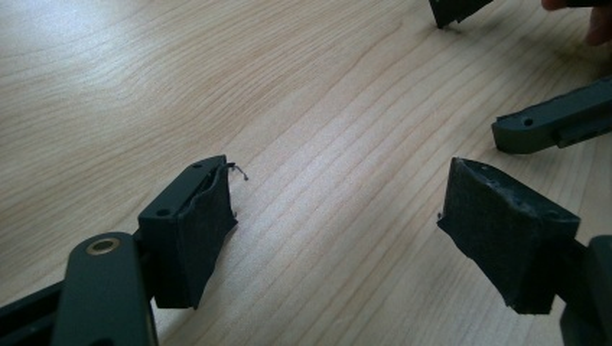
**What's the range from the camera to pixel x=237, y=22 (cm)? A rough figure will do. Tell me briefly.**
Relative to the camera, pixel x=237, y=22 sits at a depth of 15 cm.

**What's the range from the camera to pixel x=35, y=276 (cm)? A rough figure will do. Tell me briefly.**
Relative to the camera, pixel x=35, y=276 sits at a depth of 9 cm.

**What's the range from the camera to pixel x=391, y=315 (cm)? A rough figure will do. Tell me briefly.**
Relative to the camera, pixel x=391, y=315 sits at a depth of 10 cm.

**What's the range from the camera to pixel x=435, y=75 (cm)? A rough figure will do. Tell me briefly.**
Relative to the camera, pixel x=435, y=75 sits at a depth of 16 cm.

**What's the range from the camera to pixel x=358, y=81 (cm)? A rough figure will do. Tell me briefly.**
Relative to the camera, pixel x=358, y=81 sits at a depth of 15 cm.

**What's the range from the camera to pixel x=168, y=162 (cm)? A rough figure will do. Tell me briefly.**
Relative to the camera, pixel x=168, y=162 sits at a depth of 11 cm.

